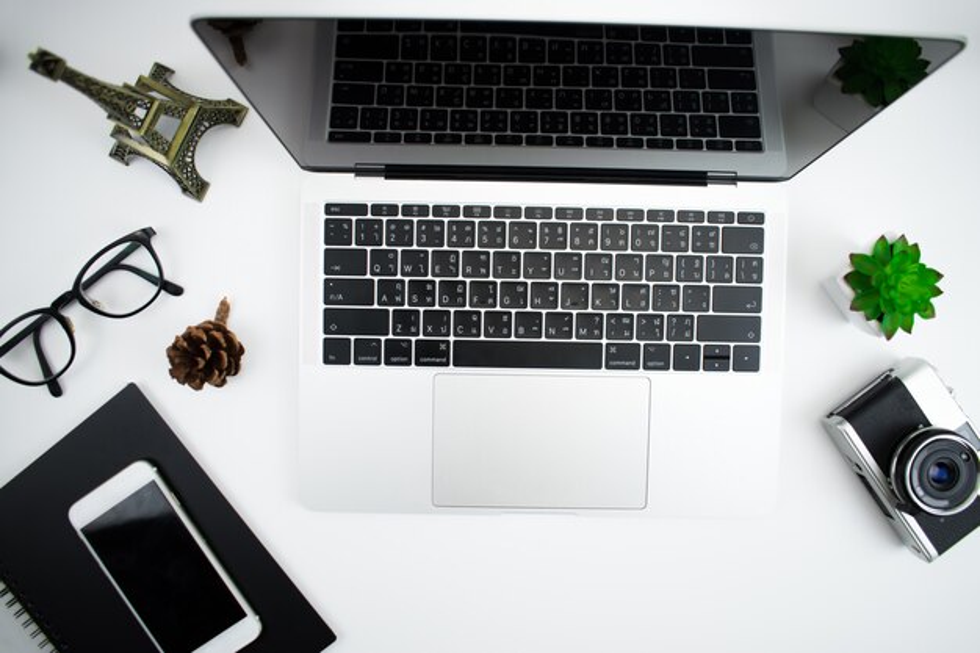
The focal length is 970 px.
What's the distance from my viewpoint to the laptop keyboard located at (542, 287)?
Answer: ~22.7 inches
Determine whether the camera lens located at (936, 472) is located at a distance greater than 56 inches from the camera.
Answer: no
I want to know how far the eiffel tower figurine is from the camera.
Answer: ~21.5 inches
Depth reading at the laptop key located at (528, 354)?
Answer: ~22.8 inches
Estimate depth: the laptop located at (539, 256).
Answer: ~22.6 inches
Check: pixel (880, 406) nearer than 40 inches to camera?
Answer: yes
